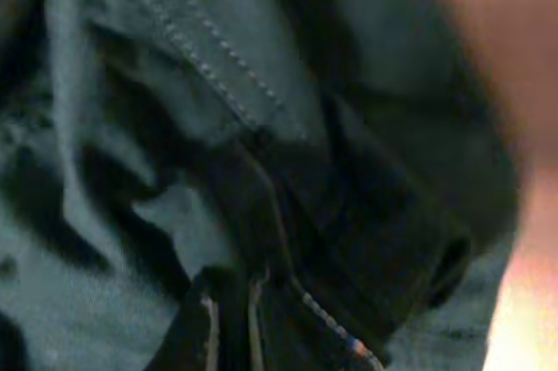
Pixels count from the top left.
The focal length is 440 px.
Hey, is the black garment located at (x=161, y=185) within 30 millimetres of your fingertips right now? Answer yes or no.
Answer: No
